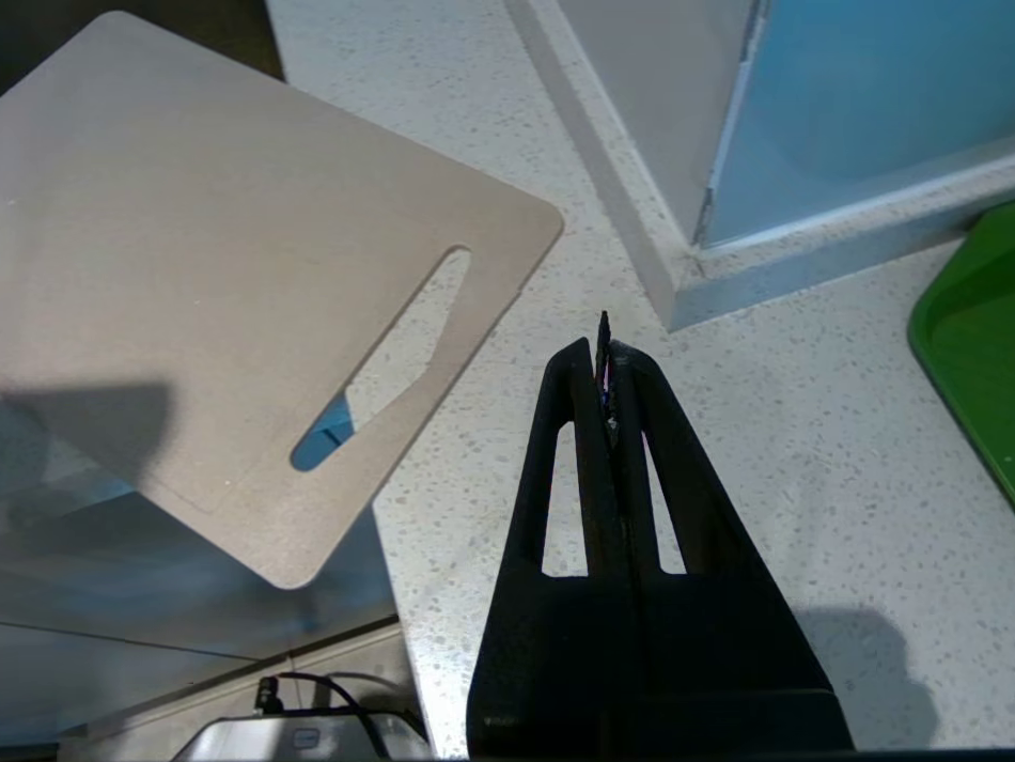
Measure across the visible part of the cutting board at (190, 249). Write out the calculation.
Actual size ≈ 24.7 cm
Edge pixels: (62, 437), (299, 91)
Apparent size = √((299 - 62)² + (437 - 91)²) = 419 px
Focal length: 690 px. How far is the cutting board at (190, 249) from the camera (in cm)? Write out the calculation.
Depth = focal length · actual size / apparent size = 690 · 24.7 / 419 = 40.7 cm
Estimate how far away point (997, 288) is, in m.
0.341
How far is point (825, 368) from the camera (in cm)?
34.6
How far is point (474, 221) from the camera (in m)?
0.389
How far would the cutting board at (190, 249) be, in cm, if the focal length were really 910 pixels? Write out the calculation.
Depth = focal length · actual size / apparent size = 910 · 24.7 / 419 = 53.6 cm
